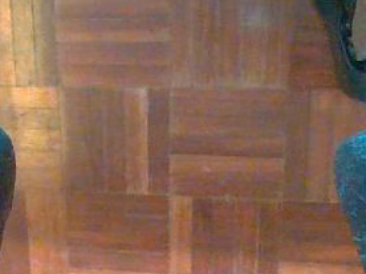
Less than 10 inches from the camera: is that where the parquet floor near (x=106, y=73) is? True or false? False
Given 20 inches, is pixel (x=134, y=150) nearer the camera than that? True or false? False
What's the distance to pixel (x=37, y=105) from the camera position? Give it in inches. 26.0 inches
Calculate the distance from the parquet floor near (x=106, y=73) to pixel (x=37, y=105). Give it in inches. 3.9 inches
Would pixel (x=127, y=41) be more than 60 inches from the camera in this shot? True or false? False
What's the depth of pixel (x=77, y=192) in this frame? Give it in inches. 27.0 inches
